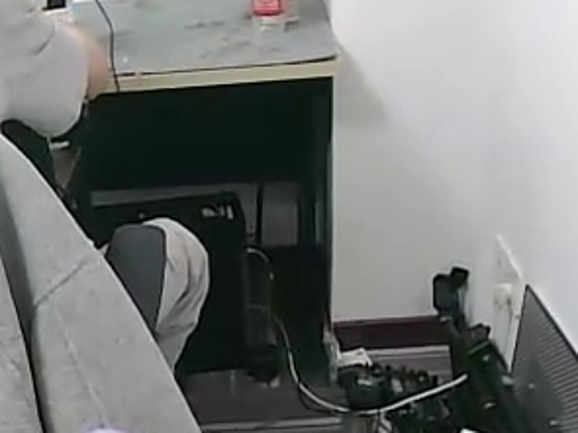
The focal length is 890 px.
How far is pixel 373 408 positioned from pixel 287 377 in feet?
0.794

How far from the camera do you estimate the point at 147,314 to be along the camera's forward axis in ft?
3.278

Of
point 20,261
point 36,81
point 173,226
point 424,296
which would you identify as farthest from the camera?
point 424,296

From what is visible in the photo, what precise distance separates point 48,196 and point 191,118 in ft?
3.983

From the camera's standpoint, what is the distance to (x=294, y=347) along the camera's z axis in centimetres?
197.8

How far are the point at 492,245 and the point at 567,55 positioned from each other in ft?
1.528

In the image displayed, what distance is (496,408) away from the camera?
145.8 centimetres

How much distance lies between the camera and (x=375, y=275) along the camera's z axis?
6.079ft

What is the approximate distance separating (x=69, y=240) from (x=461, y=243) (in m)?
1.293

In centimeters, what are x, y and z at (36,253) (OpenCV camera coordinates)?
(-17.3, 2.5, 59.6)

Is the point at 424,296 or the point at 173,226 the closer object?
the point at 173,226

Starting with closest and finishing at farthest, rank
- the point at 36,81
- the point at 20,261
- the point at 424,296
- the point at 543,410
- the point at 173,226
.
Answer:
the point at 20,261, the point at 36,81, the point at 173,226, the point at 543,410, the point at 424,296

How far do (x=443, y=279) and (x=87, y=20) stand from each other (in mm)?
860

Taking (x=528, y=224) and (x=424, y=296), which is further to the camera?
(x=424, y=296)

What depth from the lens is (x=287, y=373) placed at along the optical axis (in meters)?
1.909

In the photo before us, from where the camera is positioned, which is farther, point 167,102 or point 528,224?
point 167,102

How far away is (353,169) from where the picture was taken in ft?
5.746

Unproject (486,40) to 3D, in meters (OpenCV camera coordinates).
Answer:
(0.346, -0.307, 1.636)

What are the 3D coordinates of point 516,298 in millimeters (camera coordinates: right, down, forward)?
(382, 140, 1517)

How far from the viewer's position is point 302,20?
166.5 cm

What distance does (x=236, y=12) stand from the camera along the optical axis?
1687 mm

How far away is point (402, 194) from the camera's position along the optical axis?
5.781 ft

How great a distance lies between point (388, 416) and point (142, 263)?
2.667 ft
